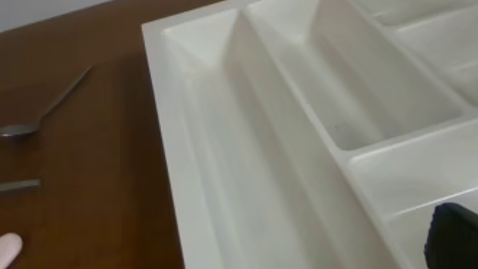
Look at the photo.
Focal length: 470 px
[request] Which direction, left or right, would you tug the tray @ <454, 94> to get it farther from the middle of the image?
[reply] right
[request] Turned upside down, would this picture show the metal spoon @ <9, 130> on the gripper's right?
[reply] yes
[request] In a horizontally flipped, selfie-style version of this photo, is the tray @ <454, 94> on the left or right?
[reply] left
